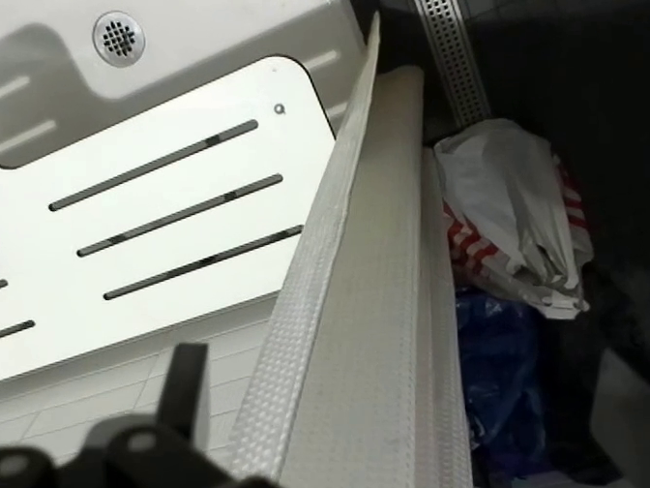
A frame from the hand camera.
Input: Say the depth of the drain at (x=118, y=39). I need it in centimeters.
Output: 155 cm
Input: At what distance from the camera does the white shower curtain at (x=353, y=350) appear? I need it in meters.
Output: 0.56 m
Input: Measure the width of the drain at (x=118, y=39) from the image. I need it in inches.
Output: 4 in
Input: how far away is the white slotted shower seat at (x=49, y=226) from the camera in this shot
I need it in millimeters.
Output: 1213 mm
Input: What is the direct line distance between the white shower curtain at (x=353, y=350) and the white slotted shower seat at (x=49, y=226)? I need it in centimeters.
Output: 81 cm
